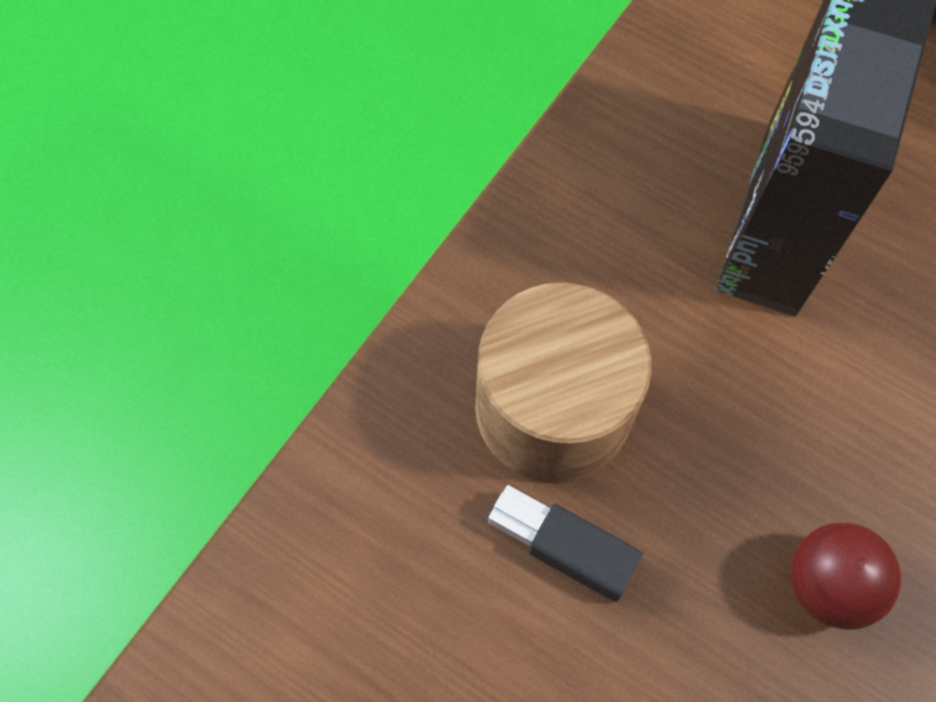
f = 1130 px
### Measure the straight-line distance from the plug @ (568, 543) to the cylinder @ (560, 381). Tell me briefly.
About 49 mm.

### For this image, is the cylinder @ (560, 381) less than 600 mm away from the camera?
yes

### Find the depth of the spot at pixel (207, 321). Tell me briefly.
1388 mm, roughly.

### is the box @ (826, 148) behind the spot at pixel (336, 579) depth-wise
no

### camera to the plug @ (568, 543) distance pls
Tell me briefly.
The plug @ (568, 543) sits about 334 mm away.

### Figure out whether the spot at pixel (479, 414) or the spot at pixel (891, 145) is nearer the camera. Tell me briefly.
the spot at pixel (891, 145)

